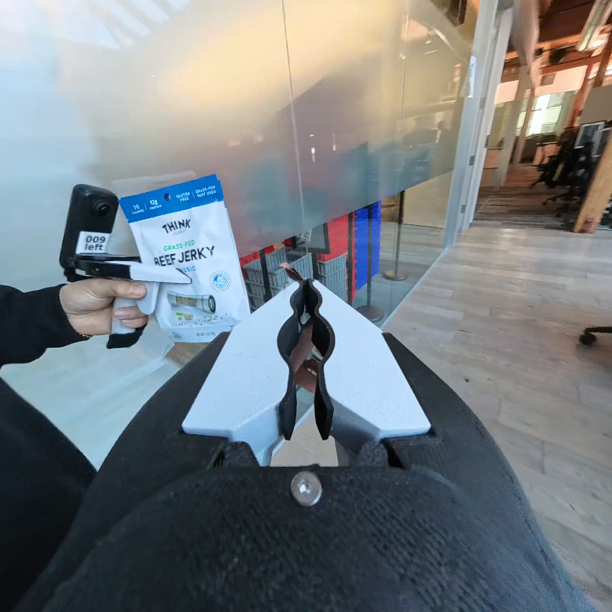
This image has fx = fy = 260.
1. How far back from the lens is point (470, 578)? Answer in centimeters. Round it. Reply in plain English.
Point (470, 578) has a depth from the camera of 4 cm.
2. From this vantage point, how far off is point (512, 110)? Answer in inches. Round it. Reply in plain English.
From the lens, point (512, 110) is about 195 in away.
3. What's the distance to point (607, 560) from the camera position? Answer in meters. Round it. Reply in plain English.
Measured from the camera, point (607, 560) is 0.80 m away.
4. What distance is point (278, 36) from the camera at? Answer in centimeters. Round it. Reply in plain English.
The range from the camera to point (278, 36) is 75 cm.
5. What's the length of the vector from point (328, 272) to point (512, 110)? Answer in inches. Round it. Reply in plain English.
Point (512, 110) lies at a distance from point (328, 272) of about 239 in.
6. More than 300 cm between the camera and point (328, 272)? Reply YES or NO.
NO
